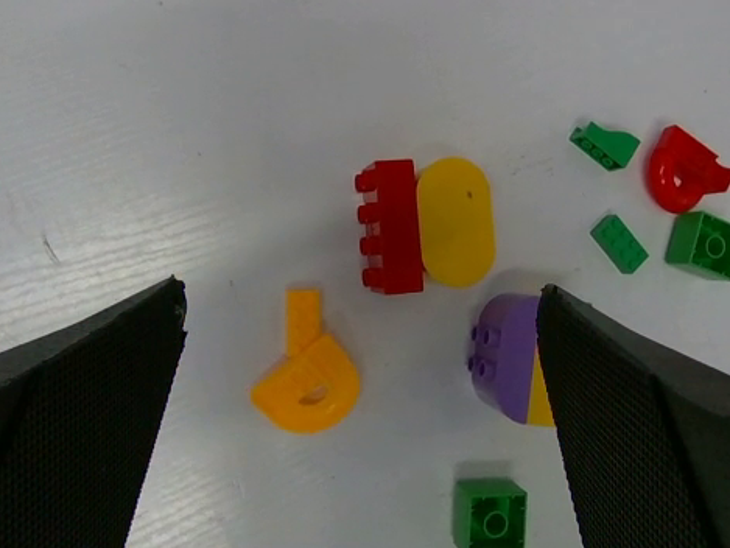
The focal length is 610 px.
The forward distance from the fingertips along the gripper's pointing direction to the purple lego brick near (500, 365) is 5.5 cm.
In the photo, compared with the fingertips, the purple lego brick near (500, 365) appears lower.
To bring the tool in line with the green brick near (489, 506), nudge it right.
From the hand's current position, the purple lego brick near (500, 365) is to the right.
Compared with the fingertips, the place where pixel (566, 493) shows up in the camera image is lower.
